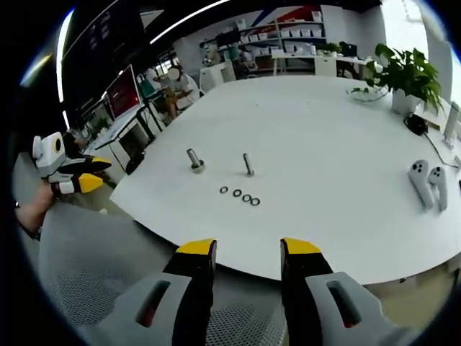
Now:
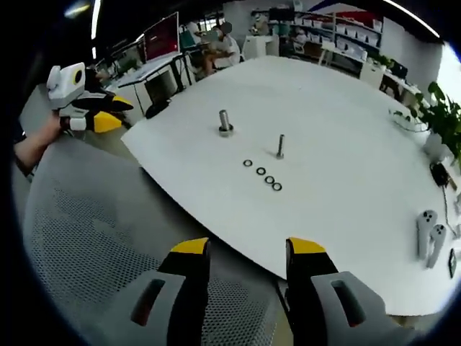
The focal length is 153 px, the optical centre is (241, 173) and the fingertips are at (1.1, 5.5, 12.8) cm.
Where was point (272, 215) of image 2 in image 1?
[258, 228]
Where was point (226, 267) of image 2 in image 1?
[228, 288]
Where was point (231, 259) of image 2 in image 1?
[233, 279]
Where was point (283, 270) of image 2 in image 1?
[278, 272]
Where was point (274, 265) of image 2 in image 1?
[273, 271]
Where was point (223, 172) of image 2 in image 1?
[204, 204]
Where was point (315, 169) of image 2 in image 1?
[287, 173]
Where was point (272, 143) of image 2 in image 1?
[241, 164]
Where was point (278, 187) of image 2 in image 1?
[256, 201]
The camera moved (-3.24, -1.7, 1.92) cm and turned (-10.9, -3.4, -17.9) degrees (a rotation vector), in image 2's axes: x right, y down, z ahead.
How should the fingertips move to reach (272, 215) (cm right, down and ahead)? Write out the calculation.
Same point in image 1: (258, 228)
Lens distortion: too large to triangulate
Estimated depth: about 24.9 cm
Right of the camera: about 5.2 cm
Down from the camera: about 7.3 cm
Offset = (right, down, depth) - fingertips = (5.2, 7.3, 24.9) - (1.1, 5.5, 12.8) = (4.1, 1.8, 12.1) cm
Between the fingers? no
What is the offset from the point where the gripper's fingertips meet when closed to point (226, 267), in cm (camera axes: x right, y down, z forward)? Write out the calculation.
Same point in image 1: (228, 288)
Lens distortion: too large to triangulate
Estimated depth: about 20.4 cm
Right of the camera: about -2.4 cm
Down from the camera: about 14.8 cm
Offset = (right, down, depth) - fingertips = (-2.4, 14.8, 20.4) - (1.1, 5.5, 12.8) = (-3.5, 9.3, 7.6) cm
Between the fingers? no
